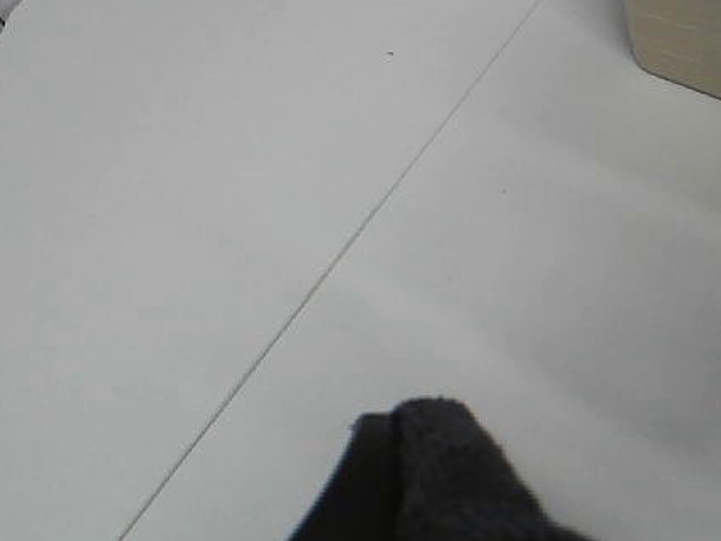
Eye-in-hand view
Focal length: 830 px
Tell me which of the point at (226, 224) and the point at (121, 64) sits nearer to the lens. The point at (226, 224).
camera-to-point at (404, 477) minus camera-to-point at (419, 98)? About -0.607 metres.
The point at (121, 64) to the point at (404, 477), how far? About 0.836 metres.
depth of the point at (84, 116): About 0.841 metres.
